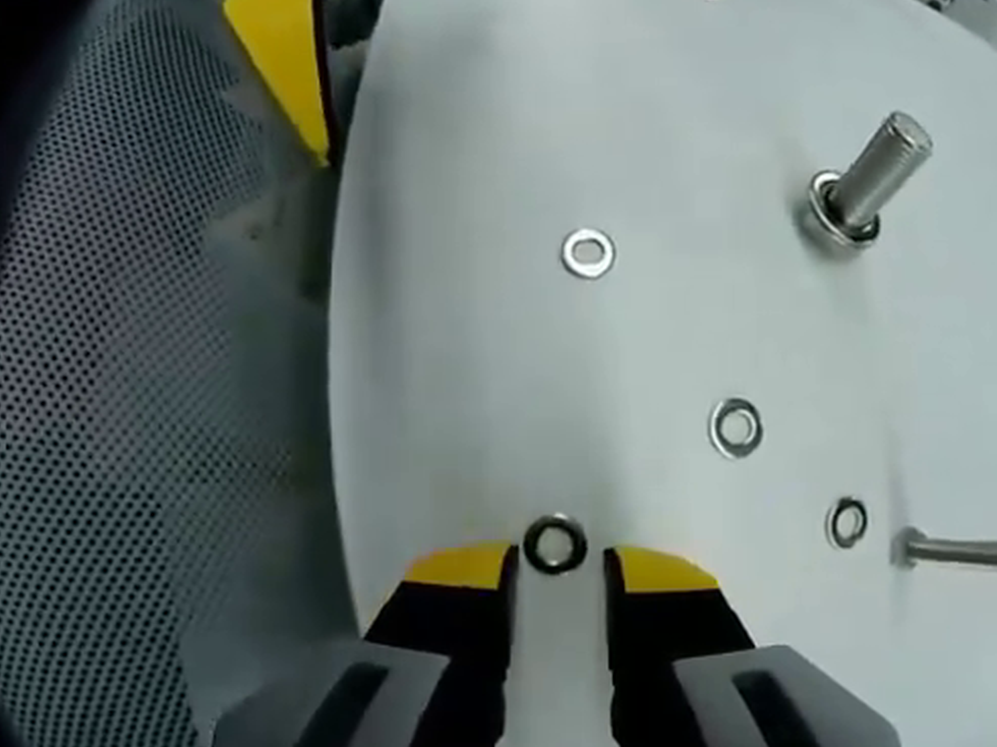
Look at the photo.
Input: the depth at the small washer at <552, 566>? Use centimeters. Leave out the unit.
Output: 12.2
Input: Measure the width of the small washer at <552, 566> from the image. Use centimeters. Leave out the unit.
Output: 1.9
